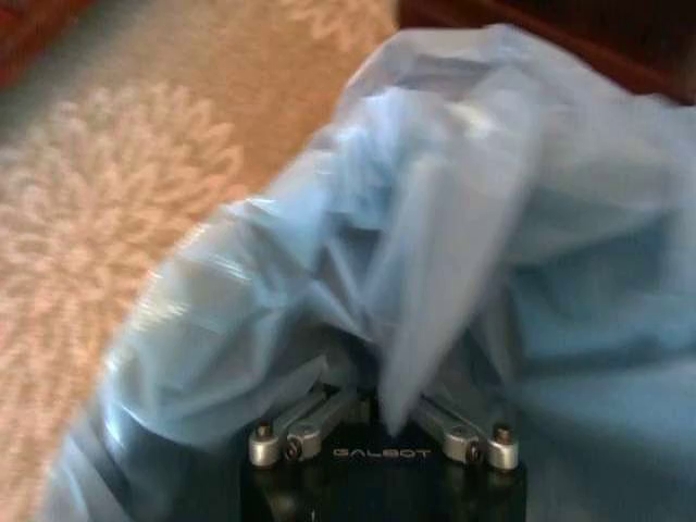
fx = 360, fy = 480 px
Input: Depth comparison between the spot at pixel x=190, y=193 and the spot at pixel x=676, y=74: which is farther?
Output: spot at pixel x=190, y=193
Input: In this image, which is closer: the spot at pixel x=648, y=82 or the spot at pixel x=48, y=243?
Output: spot at pixel x=648, y=82
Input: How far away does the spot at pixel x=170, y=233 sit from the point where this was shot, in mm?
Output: 429
